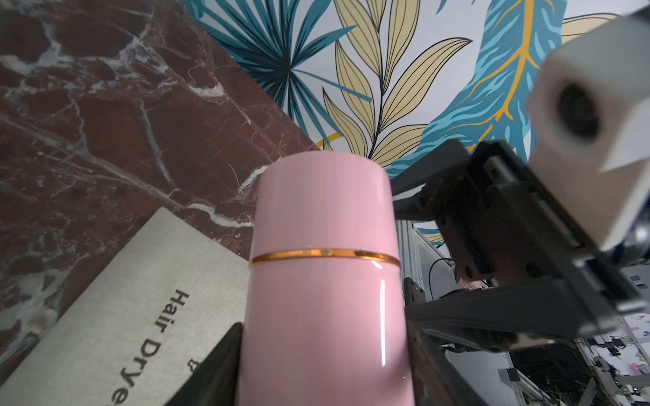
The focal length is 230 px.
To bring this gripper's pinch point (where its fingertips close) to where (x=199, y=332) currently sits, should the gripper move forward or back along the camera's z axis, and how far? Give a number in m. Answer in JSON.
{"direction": "forward", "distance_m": 0.128}

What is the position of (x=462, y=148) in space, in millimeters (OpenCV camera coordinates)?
(87, -32, 143)

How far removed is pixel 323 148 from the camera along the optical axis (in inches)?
24.56

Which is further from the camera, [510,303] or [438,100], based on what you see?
[438,100]

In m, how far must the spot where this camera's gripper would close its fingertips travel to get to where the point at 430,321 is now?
0.052

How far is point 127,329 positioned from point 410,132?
0.579 m

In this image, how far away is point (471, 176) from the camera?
15.4 centimetres

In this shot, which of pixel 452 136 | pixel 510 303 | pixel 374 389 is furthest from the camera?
pixel 452 136

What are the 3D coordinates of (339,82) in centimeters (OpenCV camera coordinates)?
(3.4, -25.4, 51.5)

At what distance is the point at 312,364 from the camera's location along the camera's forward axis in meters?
0.064

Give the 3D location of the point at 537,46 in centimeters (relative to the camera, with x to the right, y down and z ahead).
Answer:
(38.5, -26.4, 41.1)

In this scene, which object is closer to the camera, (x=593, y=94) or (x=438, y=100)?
(x=593, y=94)

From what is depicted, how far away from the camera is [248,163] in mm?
366

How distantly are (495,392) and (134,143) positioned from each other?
885 mm

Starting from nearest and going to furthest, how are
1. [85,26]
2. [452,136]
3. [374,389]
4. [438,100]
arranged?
[374,389] < [85,26] < [438,100] < [452,136]

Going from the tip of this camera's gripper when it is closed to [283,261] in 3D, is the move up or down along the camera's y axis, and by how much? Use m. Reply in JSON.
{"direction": "up", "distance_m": 0.032}

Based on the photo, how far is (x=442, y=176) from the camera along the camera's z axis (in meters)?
0.147

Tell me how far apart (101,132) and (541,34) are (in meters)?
0.672

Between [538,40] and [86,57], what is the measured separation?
2.248 feet

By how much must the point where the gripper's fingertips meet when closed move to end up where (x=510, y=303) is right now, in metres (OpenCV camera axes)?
(0.081, -0.009, 0.004)

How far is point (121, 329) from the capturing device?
187 millimetres

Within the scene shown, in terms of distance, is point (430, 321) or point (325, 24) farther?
point (325, 24)

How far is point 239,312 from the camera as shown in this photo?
25.6 cm

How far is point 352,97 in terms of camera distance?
1.733 ft

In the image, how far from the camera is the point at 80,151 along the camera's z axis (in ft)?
0.730

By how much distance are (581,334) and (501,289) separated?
27mm

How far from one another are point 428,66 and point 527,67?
17.8cm
